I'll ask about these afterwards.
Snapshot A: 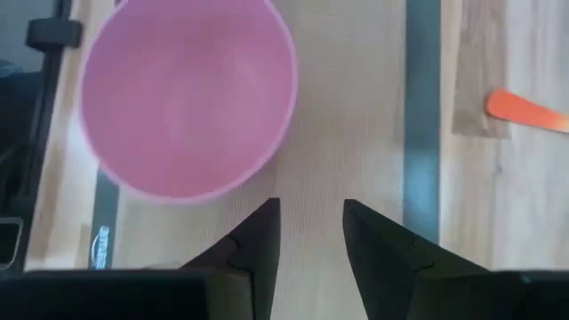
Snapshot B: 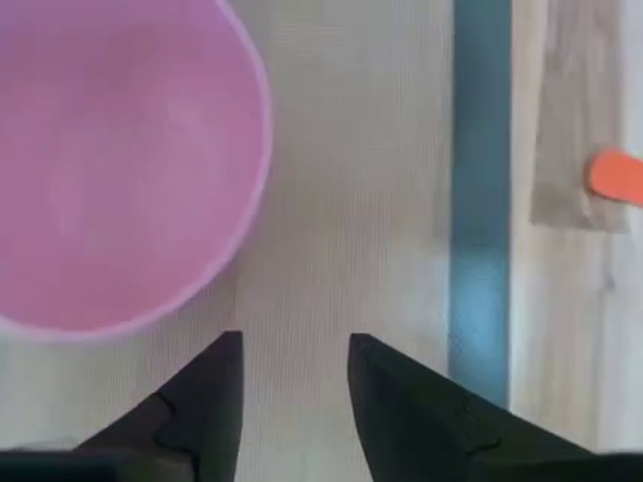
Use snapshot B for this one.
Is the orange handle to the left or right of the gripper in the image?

right

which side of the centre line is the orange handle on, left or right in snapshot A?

right

